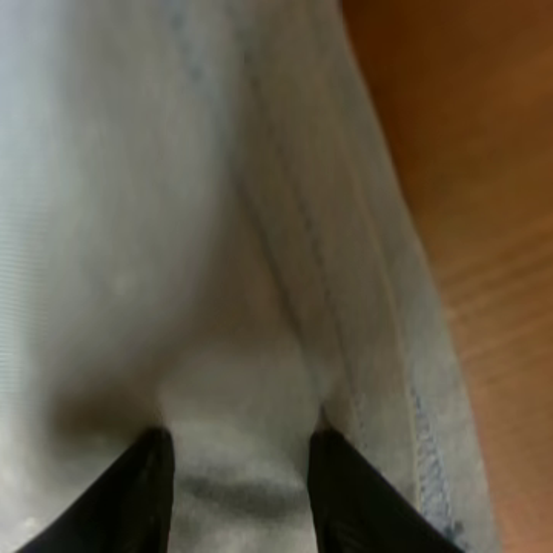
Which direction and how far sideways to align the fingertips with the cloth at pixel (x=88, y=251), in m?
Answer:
left 0.024
